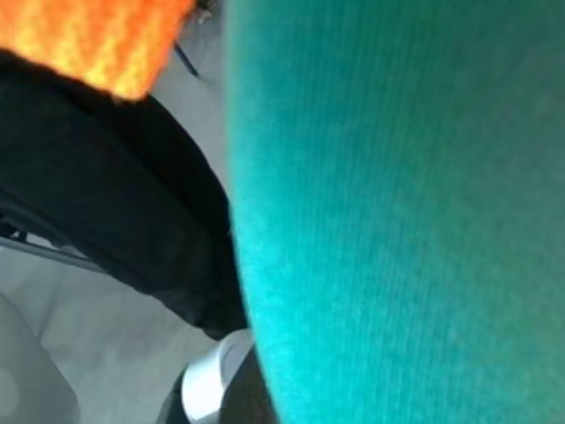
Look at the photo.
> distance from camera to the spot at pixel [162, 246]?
~0.816 m
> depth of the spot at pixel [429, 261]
~0.052 m
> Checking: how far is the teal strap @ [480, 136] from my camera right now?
~0.049 m
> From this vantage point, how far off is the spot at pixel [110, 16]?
~0.048 m
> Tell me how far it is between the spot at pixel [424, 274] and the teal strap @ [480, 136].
~0.012 m
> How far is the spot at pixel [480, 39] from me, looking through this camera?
~0.046 m
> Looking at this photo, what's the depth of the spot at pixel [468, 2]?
~0.045 m
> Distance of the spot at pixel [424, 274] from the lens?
~0.052 m
